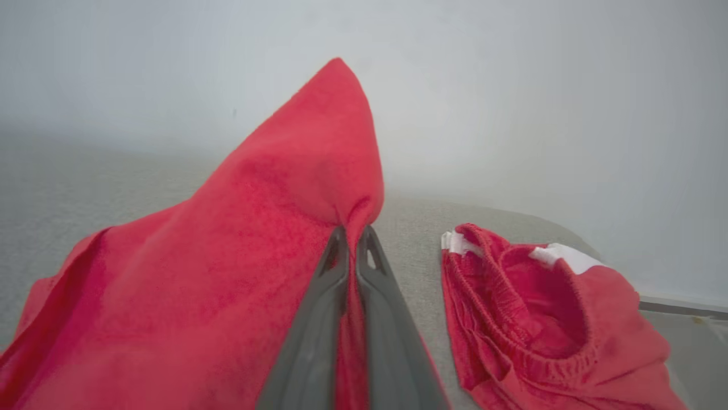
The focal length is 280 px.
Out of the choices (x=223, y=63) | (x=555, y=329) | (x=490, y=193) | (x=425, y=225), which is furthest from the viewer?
(x=490, y=193)

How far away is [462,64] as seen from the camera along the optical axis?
349 millimetres

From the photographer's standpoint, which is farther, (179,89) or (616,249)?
(616,249)

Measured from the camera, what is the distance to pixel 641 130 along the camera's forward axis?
0.380 m

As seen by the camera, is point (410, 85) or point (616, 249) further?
point (616, 249)

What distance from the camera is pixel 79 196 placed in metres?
0.240

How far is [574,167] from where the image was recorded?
42.8cm

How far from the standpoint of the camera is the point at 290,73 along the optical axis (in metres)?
0.372

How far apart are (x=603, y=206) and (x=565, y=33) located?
30.1 cm

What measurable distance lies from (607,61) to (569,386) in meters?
0.385

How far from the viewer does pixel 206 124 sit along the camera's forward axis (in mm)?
429

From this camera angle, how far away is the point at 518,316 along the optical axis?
18.0 cm

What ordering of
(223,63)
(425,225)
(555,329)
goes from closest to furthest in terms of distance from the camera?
(555,329)
(425,225)
(223,63)

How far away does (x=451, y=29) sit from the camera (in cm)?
32.5

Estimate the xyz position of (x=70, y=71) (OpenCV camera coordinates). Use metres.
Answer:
(-0.427, -0.225, 0.385)

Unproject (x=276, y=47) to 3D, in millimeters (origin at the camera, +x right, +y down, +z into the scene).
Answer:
(-110, -226, 352)

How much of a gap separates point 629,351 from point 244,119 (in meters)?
0.495

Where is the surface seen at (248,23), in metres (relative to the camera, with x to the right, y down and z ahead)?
(-0.141, -0.247, 0.337)

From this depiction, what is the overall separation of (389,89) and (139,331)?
365mm

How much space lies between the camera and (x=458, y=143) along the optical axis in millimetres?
417

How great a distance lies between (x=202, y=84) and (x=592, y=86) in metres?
0.523

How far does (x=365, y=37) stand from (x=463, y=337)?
34.5 cm

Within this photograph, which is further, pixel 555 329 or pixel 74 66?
pixel 74 66
